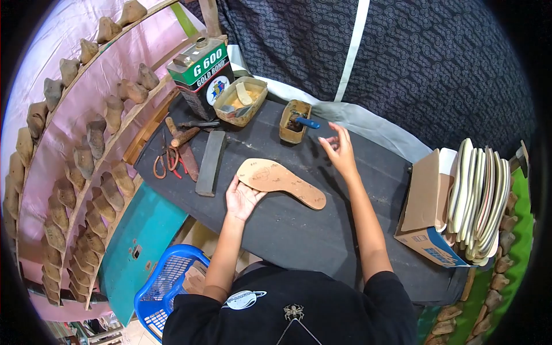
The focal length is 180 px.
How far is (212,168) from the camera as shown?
47.4cm

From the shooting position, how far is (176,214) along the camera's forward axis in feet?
2.341

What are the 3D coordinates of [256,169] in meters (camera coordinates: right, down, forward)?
(-0.038, -0.009, 0.457)

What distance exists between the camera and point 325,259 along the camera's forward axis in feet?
1.323

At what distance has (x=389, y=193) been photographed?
482 mm

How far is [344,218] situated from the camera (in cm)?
44.5

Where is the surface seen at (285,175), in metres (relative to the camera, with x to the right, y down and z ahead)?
(0.037, 0.005, 0.456)

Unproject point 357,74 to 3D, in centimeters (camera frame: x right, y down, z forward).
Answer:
(30.9, -35.4, 50.6)

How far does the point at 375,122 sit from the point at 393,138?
0.393 ft

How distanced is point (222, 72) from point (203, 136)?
222 millimetres

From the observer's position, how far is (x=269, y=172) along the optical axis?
455 millimetres

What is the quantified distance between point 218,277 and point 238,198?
199 mm

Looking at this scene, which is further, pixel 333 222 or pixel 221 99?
pixel 221 99

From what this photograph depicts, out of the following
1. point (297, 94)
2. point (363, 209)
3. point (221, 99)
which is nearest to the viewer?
point (363, 209)

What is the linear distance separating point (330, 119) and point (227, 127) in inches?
18.87

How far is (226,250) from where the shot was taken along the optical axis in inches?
15.05

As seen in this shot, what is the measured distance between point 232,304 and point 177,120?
65.2cm

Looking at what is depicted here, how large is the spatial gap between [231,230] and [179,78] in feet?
1.430

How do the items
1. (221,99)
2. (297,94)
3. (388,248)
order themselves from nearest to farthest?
(388,248), (221,99), (297,94)

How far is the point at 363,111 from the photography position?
654 mm

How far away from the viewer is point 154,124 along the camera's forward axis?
588 millimetres

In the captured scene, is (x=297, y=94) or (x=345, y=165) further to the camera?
(x=297, y=94)

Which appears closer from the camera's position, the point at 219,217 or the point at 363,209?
the point at 363,209
